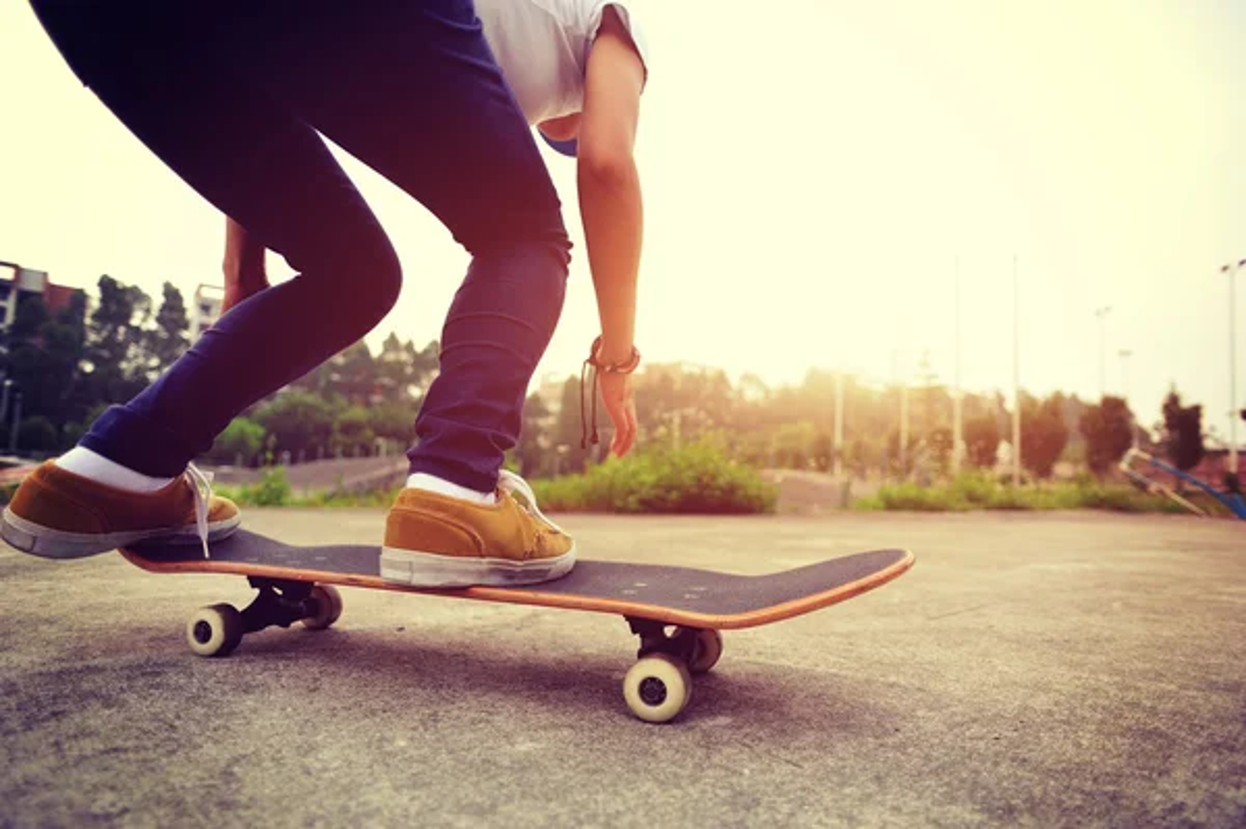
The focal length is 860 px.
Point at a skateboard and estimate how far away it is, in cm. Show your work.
Pixel: (588, 586)
Endpoints: (127, 555), (900, 574)
Size in pixels = √((900 - 127)² + (574 - 555)²) = 773 px
True size ≈ 79.1 cm
Depth = focal length · true size / size in pixels = 860 · 79.1 / 773 = 88.0 cm
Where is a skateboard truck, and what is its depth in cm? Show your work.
Pixel: (262, 613)
Endpoints: (187, 636), (337, 593)
Size in pixels = √((337 - 187)² + (636 - 593)²) = 156 px
True size ≈ 18.2 cm
Depth = focal length · true size / size in pixels = 860 · 18.2 / 156 = 100.3 cm
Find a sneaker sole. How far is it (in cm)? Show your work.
Pixel: (468, 570)
Endpoints: (381, 568), (570, 570)
Size in pixels = √((570 - 381)² + (570 - 568)²) = 189 px
True size ≈ 18.2 cm
Depth = focal length · true size / size in pixels = 860 · 18.2 / 189 = 82.8 cm
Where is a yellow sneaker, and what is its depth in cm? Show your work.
Pixel: (472, 541)
Endpoints: (385, 541), (574, 541)
Size in pixels = 574 - 385 = 189 px
True size ≈ 18.3 cm
Depth = focal length · true size / size in pixels = 860 · 18.3 / 189 = 83.3 cm
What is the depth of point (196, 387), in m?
0.908
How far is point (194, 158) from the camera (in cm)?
85.5
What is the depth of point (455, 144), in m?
0.816
